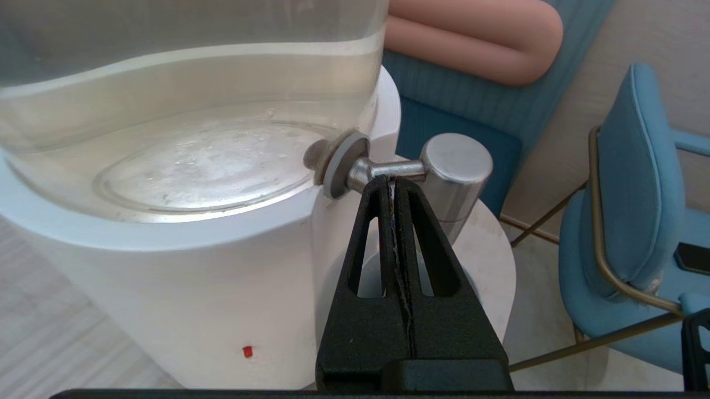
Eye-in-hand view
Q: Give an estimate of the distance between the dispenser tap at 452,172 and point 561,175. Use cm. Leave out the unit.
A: 105.1
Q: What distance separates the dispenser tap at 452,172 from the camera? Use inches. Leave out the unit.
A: 5.2
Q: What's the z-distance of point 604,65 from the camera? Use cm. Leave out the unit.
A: 79.9
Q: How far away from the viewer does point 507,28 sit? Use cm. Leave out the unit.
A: 77.2
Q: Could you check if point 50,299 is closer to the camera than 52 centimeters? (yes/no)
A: Yes.
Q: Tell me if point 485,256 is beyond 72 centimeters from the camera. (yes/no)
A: No.
